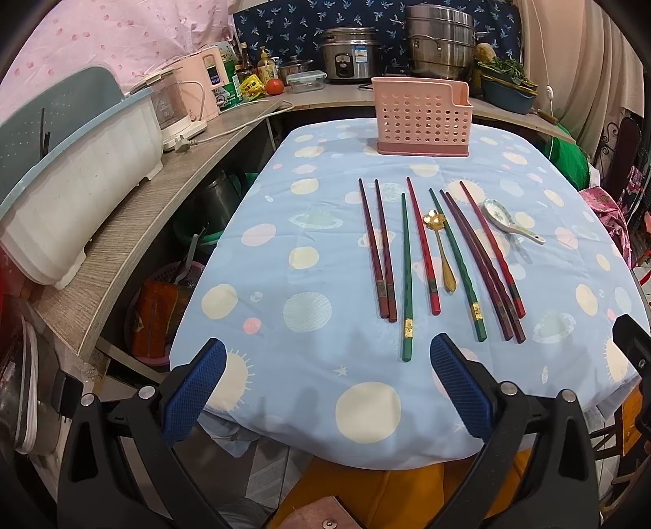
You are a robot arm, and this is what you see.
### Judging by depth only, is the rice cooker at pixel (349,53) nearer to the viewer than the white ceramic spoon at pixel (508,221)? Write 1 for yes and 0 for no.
0

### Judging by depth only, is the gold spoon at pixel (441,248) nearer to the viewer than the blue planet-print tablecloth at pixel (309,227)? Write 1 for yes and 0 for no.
1

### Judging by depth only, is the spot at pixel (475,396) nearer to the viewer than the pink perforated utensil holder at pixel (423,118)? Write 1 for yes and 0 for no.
1

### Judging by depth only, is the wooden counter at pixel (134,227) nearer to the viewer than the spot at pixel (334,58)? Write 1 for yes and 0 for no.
1

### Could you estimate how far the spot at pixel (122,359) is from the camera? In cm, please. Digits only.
25.6

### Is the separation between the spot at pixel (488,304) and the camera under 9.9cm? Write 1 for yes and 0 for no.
0

